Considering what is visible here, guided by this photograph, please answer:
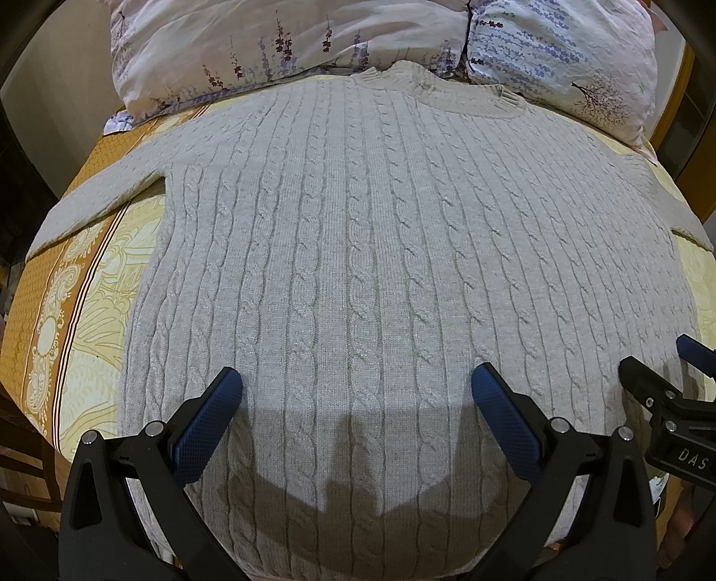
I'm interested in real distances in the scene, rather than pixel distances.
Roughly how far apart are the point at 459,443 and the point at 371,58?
0.368 meters

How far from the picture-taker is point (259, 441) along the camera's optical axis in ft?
0.311

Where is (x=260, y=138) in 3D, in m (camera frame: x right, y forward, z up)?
(-0.077, 0.186, 0.121)

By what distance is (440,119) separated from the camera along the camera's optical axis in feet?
0.668

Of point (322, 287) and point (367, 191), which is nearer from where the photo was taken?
point (322, 287)

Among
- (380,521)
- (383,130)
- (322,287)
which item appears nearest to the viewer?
(380,521)

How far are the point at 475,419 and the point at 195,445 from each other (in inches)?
4.11

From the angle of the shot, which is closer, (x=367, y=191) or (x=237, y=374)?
(x=237, y=374)

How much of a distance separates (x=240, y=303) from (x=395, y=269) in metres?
0.076

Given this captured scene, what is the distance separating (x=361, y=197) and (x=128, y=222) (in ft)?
0.628

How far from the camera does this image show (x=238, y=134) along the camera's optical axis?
193mm

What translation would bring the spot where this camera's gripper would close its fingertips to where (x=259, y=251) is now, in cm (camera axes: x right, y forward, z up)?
(-5.1, 0.6, 5.5)

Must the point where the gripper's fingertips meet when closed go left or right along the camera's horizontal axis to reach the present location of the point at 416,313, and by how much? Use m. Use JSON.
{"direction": "right", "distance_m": 0.027}

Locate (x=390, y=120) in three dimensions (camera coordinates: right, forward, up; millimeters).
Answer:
(28, 194, 139)

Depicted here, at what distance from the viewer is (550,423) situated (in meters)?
0.060

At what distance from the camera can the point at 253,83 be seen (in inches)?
10.31

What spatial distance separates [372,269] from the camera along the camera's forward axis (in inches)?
5.15

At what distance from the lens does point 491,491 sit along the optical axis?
3.22 inches

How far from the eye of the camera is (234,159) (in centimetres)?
17.3

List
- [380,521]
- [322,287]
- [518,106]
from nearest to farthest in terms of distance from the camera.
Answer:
[380,521] < [322,287] < [518,106]

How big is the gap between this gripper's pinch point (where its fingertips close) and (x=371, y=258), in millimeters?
51

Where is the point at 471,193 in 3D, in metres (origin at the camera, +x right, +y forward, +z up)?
(0.072, 0.156, 0.061)

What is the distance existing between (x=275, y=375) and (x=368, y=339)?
42 millimetres

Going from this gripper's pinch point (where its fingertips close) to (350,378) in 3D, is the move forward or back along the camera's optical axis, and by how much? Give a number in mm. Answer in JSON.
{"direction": "back", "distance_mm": 22}

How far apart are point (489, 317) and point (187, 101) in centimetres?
45.1

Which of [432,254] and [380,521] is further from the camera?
[432,254]

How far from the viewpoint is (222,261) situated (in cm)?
13.4
